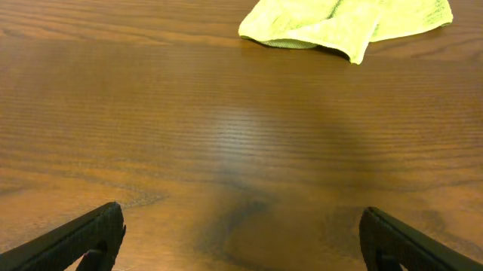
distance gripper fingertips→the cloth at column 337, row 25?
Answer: About 249 mm
